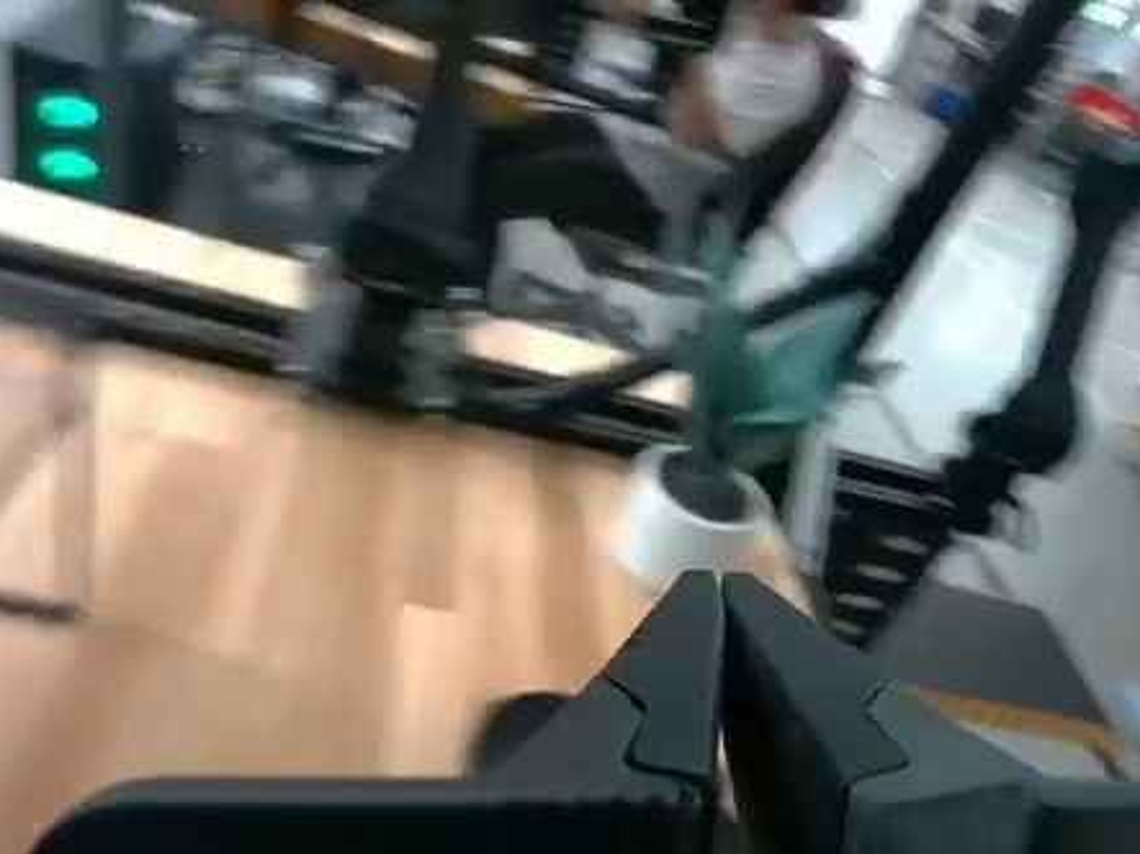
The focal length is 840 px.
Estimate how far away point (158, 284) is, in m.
0.637
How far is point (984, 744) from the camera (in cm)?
6.4
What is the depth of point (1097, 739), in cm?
212.3
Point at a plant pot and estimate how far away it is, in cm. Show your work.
Location: (688, 528)
Endpoints: (628, 501), (749, 553)
Size in the image = √((749 − 628)² + (553 − 501)²) = 132 px
Actual size ≈ 9.6 cm
Distance from the camera = focal length × actual size / size in the image = 840 × 9.6 / 132 = 61.1 cm
